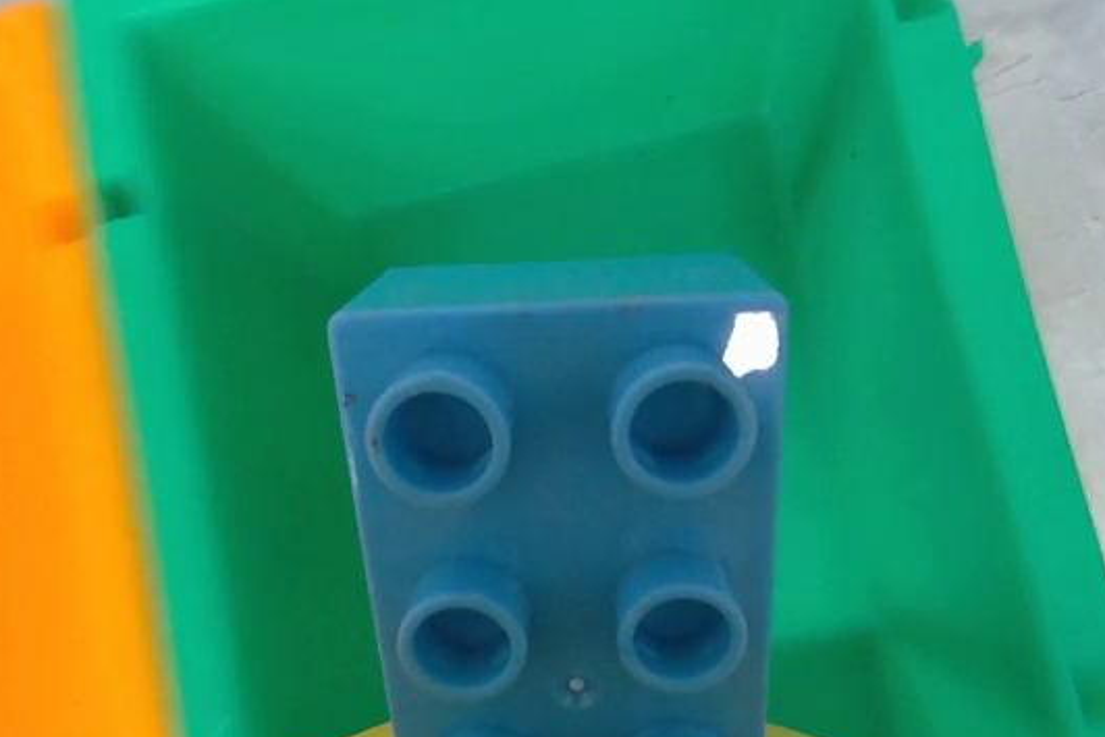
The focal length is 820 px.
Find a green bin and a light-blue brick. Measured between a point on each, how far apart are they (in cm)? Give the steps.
Green bin: pixel (917, 482), depth ≈ 13.1 cm
Light-blue brick: pixel (559, 586), depth ≈ 6.2 cm
Offset across the image ≈ 5.7 cm
Depth offset = 13.1 − 6.2 = 6.9 cm
Total distance = √(offset across the image² + depth offset²) = √(5.7² + 6.9²) = 8.9 cm
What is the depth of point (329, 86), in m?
0.14
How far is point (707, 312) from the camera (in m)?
0.05
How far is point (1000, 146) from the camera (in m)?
0.18
